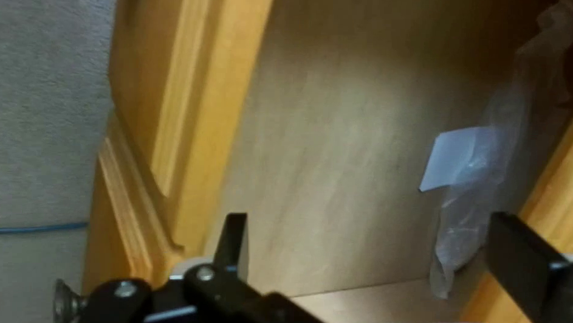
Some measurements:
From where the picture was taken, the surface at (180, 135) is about 6.0 inches away.
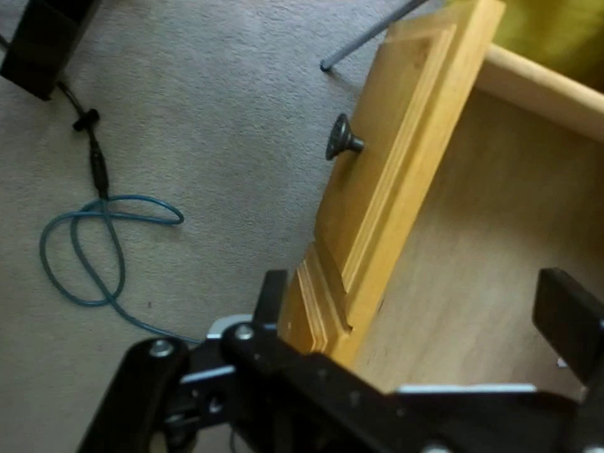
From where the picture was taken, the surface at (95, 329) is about 39.9 inches away.
